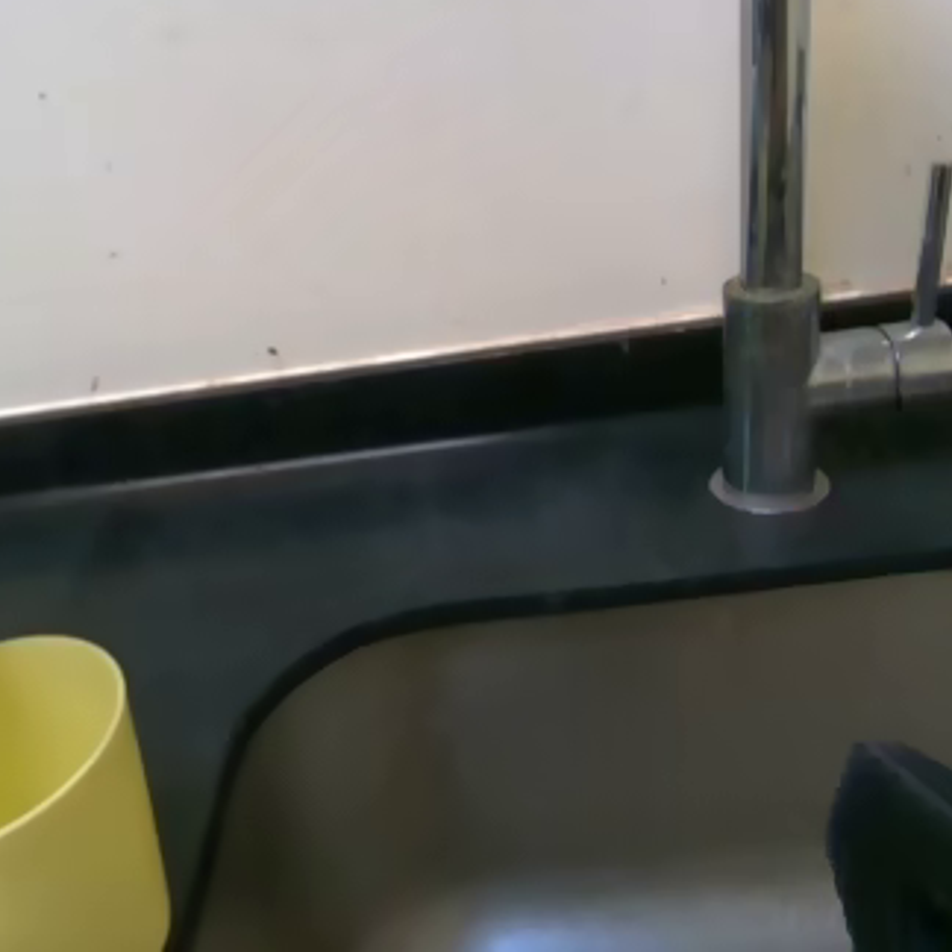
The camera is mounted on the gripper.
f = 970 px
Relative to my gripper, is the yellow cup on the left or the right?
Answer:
left
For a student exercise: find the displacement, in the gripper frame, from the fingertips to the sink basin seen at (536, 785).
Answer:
right by 6.7 centimeters, down by 24.2 centimeters, forward by 21.3 centimeters
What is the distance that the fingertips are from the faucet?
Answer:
~32.3 centimeters
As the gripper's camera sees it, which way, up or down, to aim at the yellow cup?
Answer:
down
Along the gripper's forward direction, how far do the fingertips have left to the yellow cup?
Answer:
~7.1 centimeters
